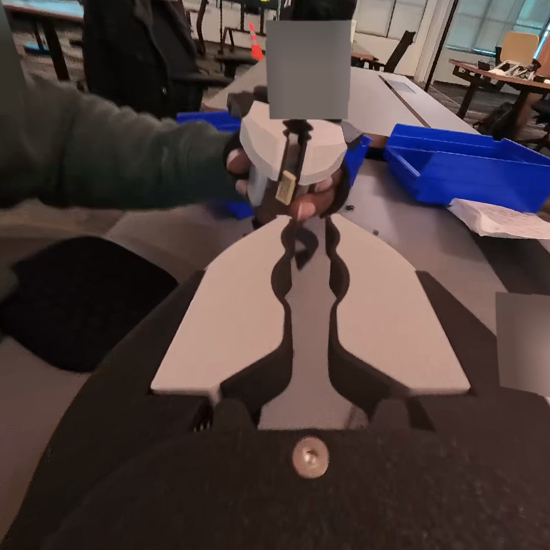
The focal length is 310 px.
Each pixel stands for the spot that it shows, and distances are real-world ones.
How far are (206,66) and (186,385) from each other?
7.150 feet

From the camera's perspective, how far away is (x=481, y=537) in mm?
43

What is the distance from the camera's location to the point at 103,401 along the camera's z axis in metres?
0.069

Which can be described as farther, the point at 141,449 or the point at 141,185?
the point at 141,185

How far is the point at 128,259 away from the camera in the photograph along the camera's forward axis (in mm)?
376

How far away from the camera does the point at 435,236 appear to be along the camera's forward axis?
1.636ft

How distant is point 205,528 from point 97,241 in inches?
16.05

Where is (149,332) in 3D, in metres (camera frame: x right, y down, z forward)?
(-0.029, 0.013, 0.081)

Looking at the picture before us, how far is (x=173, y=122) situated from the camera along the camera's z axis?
346 mm

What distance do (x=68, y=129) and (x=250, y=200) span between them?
25.4 centimetres

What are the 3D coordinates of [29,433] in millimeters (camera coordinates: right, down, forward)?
(-174, 111, 265)

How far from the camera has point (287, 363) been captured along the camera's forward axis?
0.249ft

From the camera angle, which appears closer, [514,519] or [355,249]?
[514,519]

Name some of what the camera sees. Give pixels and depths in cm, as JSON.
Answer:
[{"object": "paper sheet", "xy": [521, 223], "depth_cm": 44.5}]

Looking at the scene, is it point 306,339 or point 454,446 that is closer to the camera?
point 454,446

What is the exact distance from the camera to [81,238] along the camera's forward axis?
1.304 ft

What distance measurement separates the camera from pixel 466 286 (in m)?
0.411

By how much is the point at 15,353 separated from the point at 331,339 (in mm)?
335
